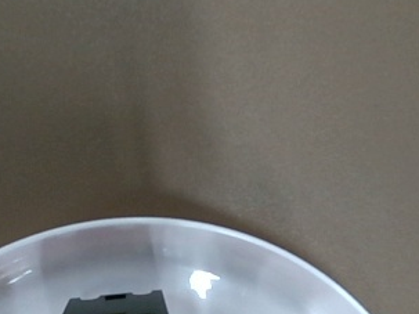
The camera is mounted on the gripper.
Could you check which is nearer to the camera, point (237, 199) or point (151, 292)? Return JSON.
Answer:
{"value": "point (151, 292)"}
What is the distance between the camera and point (17, 25) (cm)? Return JSON.
Answer:
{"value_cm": 16.2}
the camera and point (36, 112) more than 8.1 cm apart? Return JSON.
Answer:
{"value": true}
Camera distance of point (122, 189) (cm)? Return JSON.
Answer:
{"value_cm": 16.5}
Can you tell how far point (197, 40) is from the camera (cm)? Return JSON.
Answer:
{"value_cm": 17.0}
What is the distance between the camera and point (100, 198) (cm)? Return JSON.
Answer:
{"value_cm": 16.4}
Distance from point (100, 198) to point (151, 292) (cm)? Return JSON.
Answer:
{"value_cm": 3.5}
